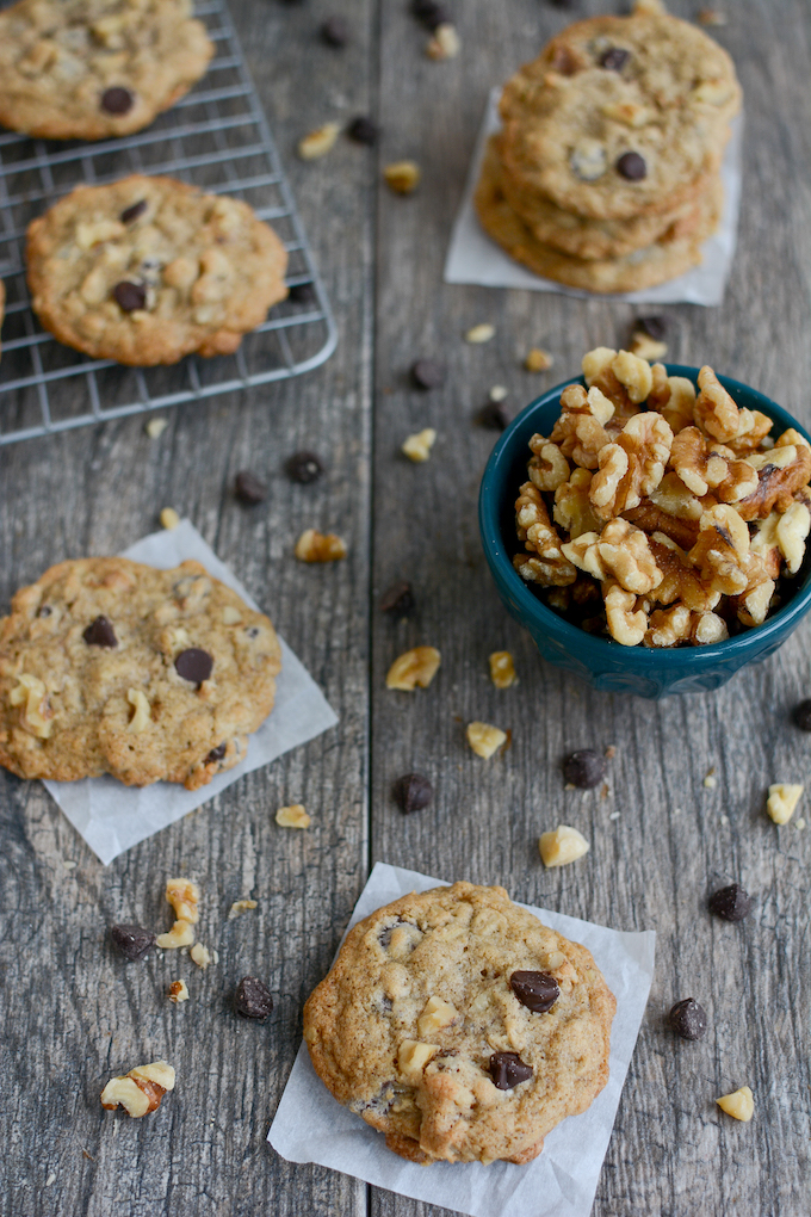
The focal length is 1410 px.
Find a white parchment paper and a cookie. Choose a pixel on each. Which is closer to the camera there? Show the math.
White parchment paper: pixel (172, 799), depth ≈ 37.8 cm
Cookie: pixel (459, 1027), depth ≈ 33.4 cm
Compare the depths: 33.4 < 37.8
Closer to the camera: cookie
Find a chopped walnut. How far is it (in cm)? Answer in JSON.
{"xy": [138, 1089], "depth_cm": 34.5}
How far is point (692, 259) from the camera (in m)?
0.436
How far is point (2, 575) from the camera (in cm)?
41.1
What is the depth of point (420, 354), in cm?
43.9
